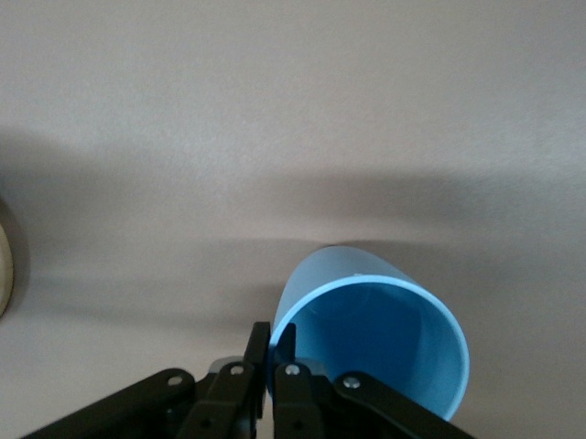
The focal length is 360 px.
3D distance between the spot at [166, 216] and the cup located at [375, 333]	15.5 cm
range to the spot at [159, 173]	23.4 cm
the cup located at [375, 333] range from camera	21.4 cm
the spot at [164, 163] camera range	23.3 cm
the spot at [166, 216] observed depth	23.8 cm
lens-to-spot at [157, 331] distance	25.1 cm
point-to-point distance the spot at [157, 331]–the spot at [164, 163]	11.9 cm
